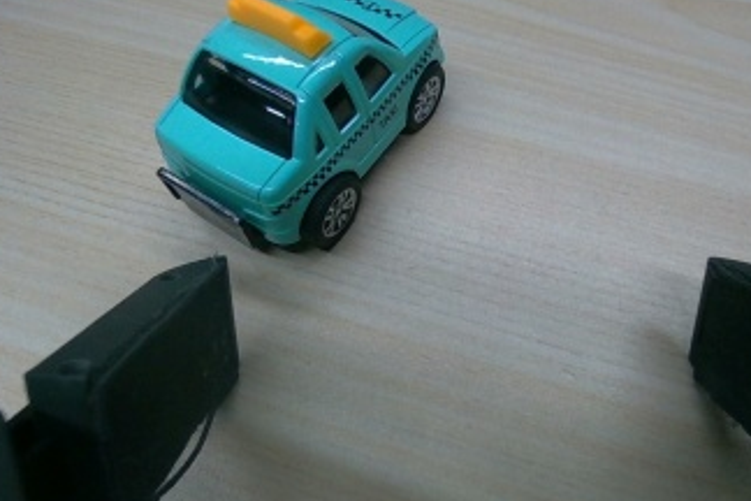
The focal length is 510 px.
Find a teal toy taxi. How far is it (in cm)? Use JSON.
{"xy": [316, 80], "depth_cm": 9.0}
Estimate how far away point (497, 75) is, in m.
0.135
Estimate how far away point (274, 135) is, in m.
0.092
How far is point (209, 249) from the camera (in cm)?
11.1
